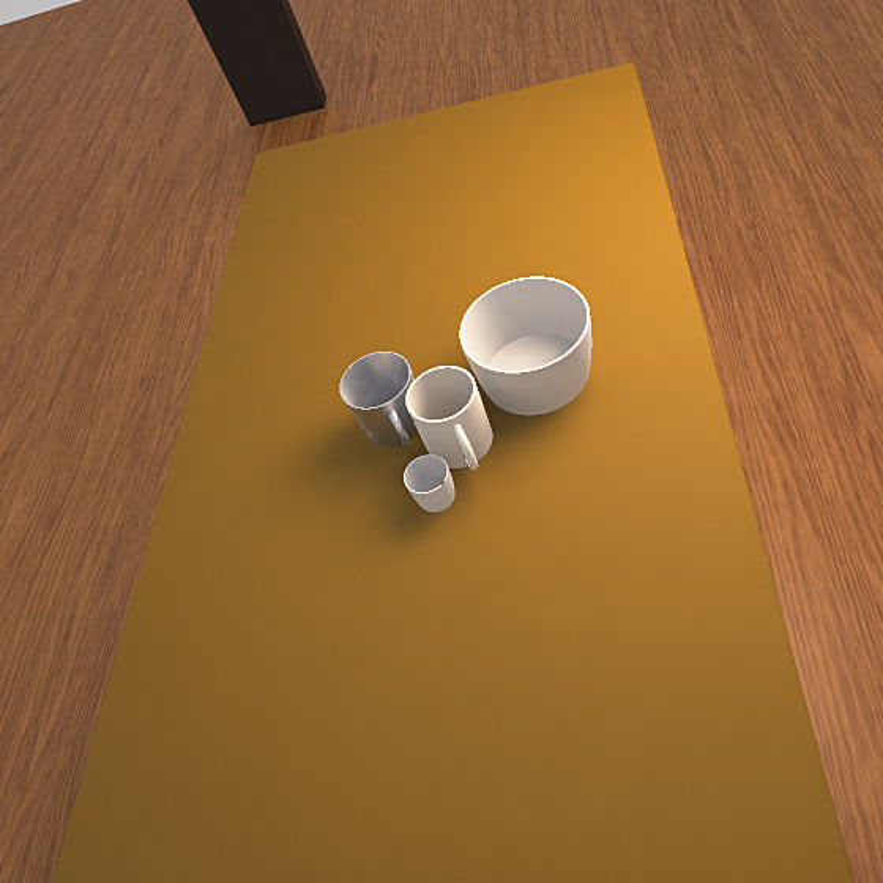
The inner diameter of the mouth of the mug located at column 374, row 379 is 0.08 m.
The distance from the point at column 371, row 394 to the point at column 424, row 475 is 0.15 m.
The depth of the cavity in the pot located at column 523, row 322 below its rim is 0.09 m.
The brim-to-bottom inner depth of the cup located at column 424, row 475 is 0.04 m.
